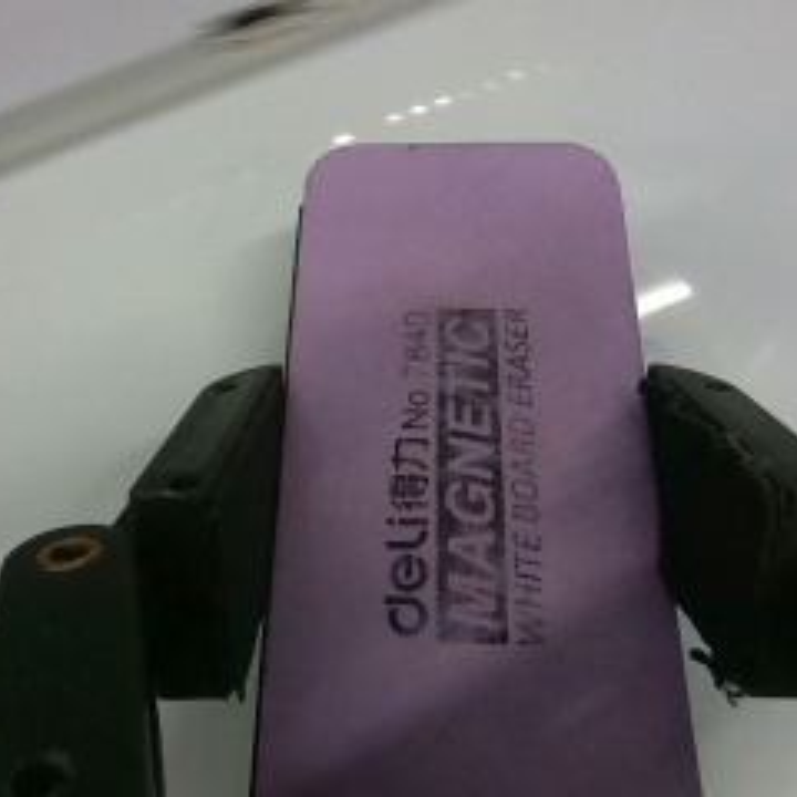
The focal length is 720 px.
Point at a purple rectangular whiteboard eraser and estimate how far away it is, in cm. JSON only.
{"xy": [476, 659], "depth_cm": 7.8}
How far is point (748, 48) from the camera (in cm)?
16.3
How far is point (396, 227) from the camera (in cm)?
10.1
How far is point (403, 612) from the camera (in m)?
0.080
